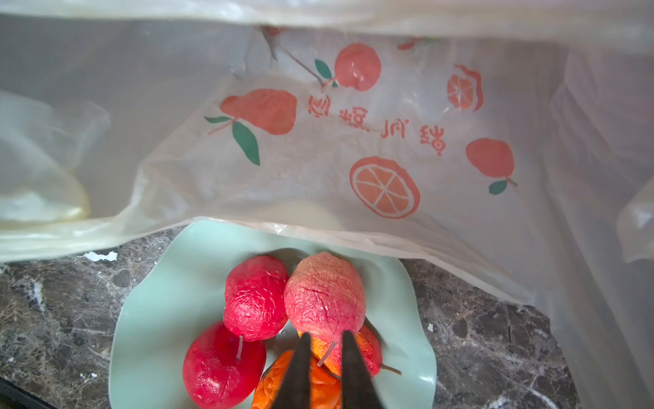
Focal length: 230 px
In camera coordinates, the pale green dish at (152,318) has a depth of 17 centimeters.
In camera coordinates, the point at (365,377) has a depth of 7 centimeters.
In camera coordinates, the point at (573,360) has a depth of 23 centimeters.
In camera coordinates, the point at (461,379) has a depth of 23 centimeters.
